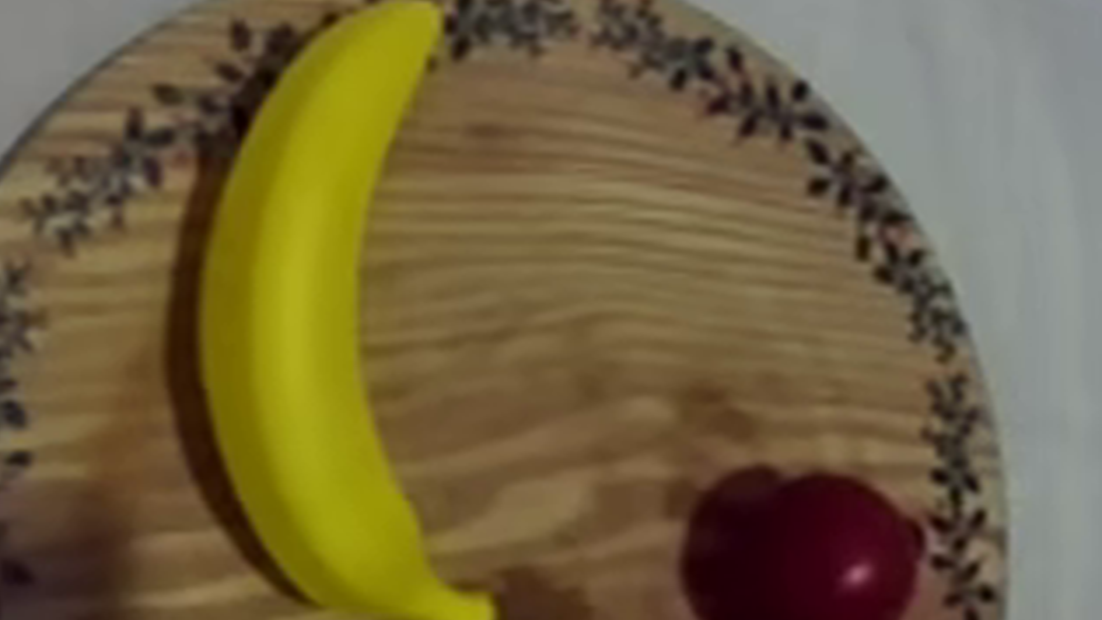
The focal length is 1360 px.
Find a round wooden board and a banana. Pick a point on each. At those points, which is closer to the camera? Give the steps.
Round wooden board: pixel (662, 317), depth ≈ 37.8 cm
Banana: pixel (320, 499), depth ≈ 29.8 cm
Compare the depths: 29.8 < 37.8
Closer: banana
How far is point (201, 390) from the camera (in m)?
0.318
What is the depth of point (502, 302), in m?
0.356
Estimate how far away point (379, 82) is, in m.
0.300
